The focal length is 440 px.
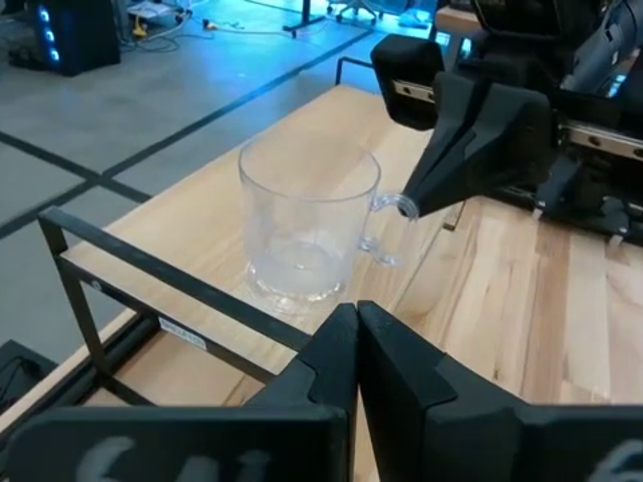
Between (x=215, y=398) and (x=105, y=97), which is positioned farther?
(x=105, y=97)

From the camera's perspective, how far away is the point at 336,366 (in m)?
0.07

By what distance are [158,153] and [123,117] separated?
0.49 metres

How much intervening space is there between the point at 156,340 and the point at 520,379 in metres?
0.34

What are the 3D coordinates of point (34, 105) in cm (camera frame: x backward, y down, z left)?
(-255.8, -81.6, 172.5)

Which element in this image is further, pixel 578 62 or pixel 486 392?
pixel 578 62

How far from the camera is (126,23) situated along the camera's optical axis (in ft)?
11.13

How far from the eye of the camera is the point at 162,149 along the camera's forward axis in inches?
90.97

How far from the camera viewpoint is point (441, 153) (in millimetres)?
227

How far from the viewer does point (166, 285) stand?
0.26 meters

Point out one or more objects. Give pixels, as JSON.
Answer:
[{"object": "tiny clear glass cup", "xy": [308, 220]}]

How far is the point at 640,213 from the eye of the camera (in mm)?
626

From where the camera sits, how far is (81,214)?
71.34 inches

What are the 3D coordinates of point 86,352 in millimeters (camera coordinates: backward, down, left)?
(-364, 96, 201)

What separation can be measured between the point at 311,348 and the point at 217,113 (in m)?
2.84

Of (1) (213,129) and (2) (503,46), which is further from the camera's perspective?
(1) (213,129)

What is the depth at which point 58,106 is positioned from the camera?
2.58m

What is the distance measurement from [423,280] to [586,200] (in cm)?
29.2
